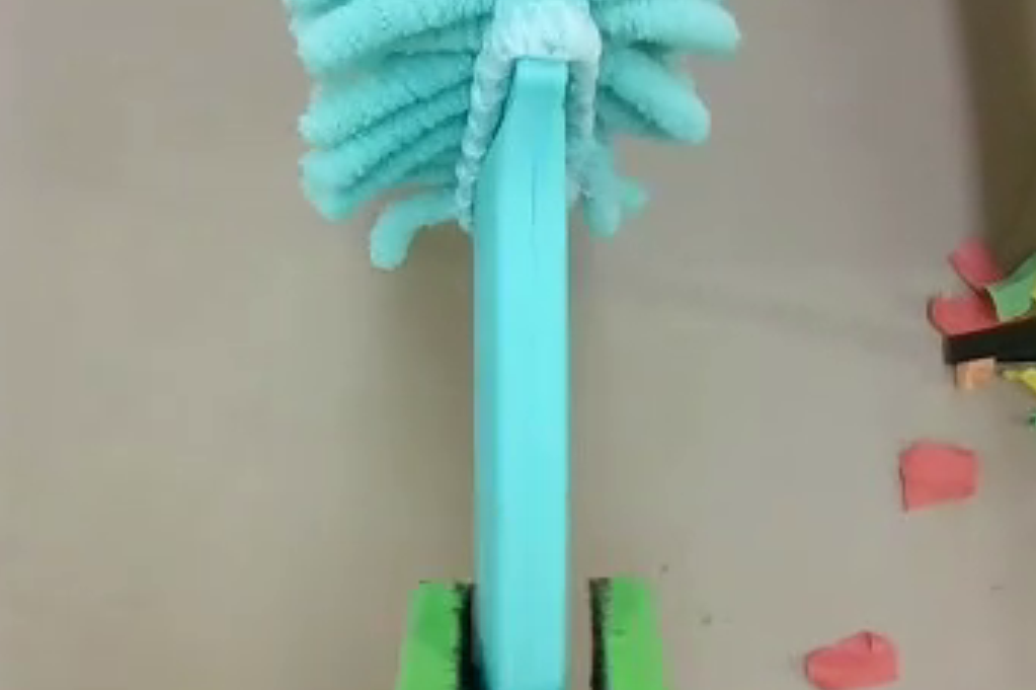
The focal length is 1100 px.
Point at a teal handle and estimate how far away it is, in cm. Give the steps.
Position in the image: (524, 177)
Edge pixels: (478, 533), (566, 533)
Apparent span = 566 - 478 = 88 px
Actual span ≈ 1.0 cm
Depth = focal length * actual span / apparent span = 1100 * 1.0 / 88 = 12.5 cm
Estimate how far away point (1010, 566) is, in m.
0.400
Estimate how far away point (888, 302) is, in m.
0.411
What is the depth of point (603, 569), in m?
0.404
